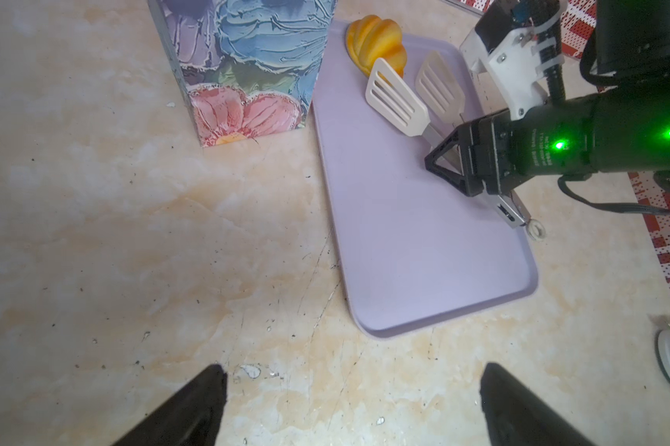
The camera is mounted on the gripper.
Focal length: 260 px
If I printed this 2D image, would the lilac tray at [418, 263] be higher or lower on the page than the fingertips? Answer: Higher.
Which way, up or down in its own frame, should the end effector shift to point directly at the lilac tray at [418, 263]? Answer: Down.
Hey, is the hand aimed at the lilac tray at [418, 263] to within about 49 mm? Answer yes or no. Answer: no
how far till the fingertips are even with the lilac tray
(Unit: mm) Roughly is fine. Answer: Approx. 191 mm.
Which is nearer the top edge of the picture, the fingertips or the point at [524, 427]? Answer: The fingertips.
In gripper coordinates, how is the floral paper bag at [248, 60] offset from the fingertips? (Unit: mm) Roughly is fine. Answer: 76 mm left, 106 mm up and 170 mm forward.
